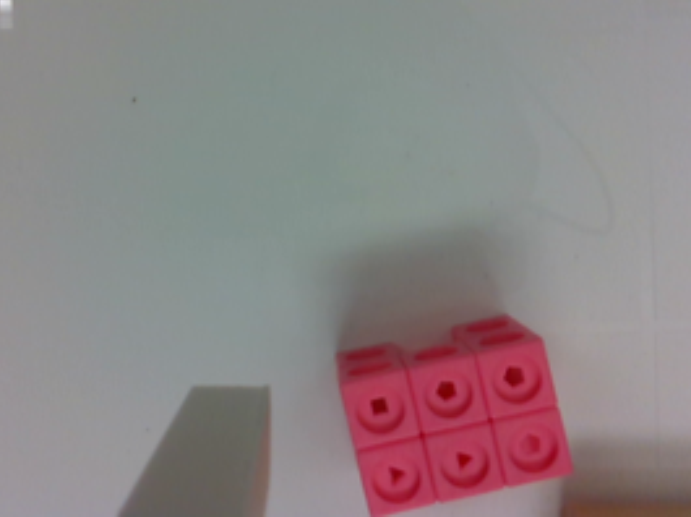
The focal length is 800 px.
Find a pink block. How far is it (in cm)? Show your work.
Pixel: (533, 439)
Edges: (526, 416), (540, 480)
Size in pixels = sqrt((540 - 526)^2 + (480 - 416)^2) = 66 px
True size ≈ 1.8 cm
Distance from the camera = focal length * true size / size in pixels = 800 * 1.8 / 66 = 21.8 cm
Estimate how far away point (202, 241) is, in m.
0.260
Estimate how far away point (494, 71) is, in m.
0.259
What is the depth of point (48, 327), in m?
0.261
